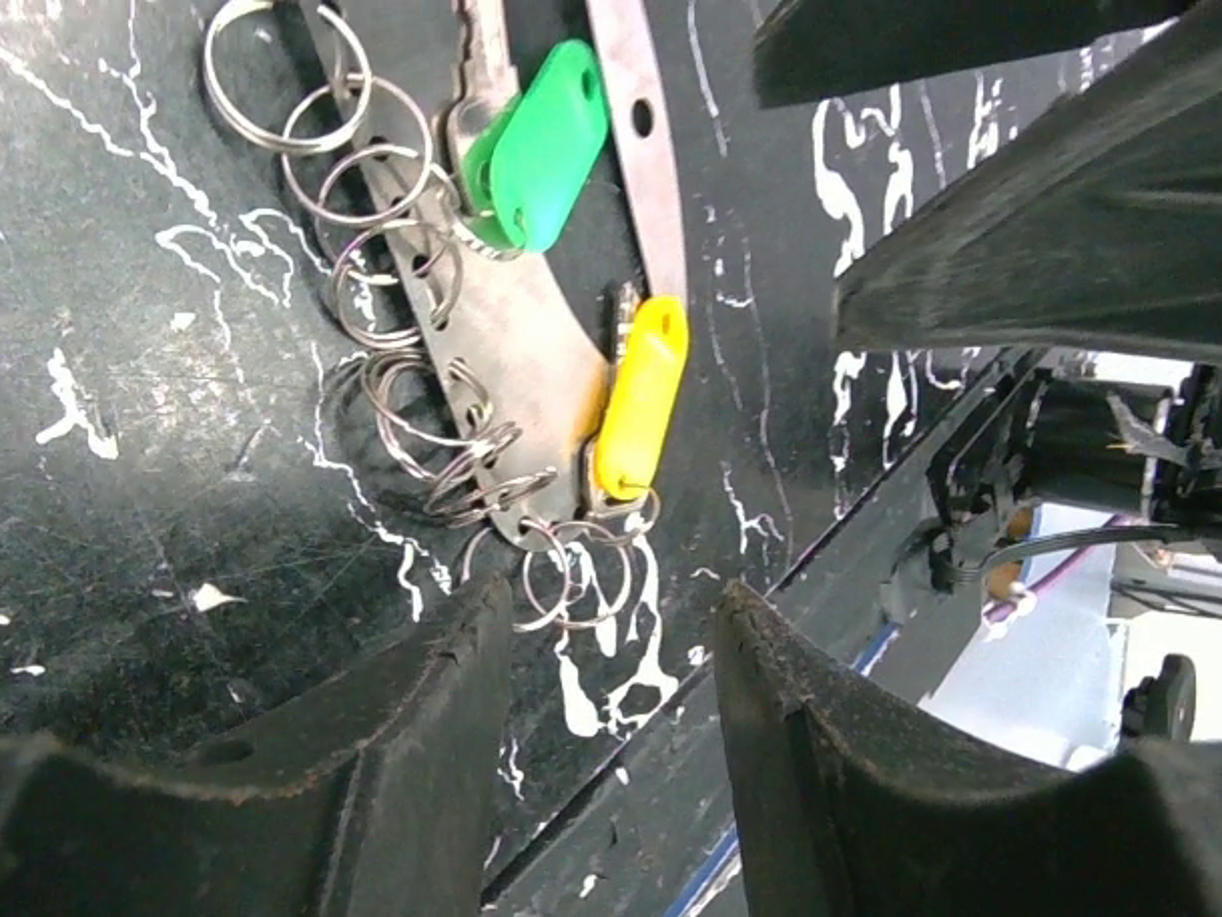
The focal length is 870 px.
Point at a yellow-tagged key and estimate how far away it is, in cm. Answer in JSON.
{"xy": [659, 340], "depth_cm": 20.0}
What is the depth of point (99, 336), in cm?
11.9
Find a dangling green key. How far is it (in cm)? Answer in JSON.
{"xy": [528, 161], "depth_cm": 16.0}
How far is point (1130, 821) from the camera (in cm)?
3.2
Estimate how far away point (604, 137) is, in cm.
18.6
